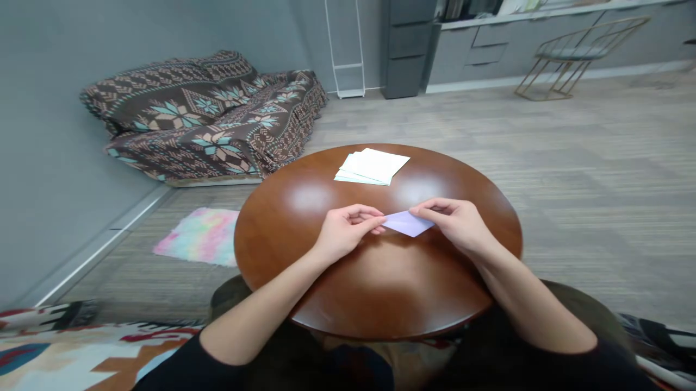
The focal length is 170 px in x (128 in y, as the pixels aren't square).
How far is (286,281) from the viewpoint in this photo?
0.22 m

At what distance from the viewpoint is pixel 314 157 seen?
1.772 ft

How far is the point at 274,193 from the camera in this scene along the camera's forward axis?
459mm

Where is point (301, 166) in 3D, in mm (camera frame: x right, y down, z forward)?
(-161, -120, 517)

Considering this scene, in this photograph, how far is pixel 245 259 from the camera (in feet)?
1.05

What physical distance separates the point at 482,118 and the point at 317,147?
6.537 ft

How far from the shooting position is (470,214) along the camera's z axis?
0.24 meters

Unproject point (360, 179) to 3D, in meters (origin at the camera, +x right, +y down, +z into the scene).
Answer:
(0.015, -0.061, 0.449)

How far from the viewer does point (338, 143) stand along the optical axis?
1741mm

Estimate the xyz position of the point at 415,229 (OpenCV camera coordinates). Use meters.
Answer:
(0.096, 0.070, 0.270)

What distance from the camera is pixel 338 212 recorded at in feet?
0.87

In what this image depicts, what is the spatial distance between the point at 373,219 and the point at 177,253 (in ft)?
4.58

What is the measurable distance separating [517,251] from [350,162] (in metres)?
0.44

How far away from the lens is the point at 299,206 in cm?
42.5

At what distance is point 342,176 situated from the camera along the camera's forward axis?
0.46m
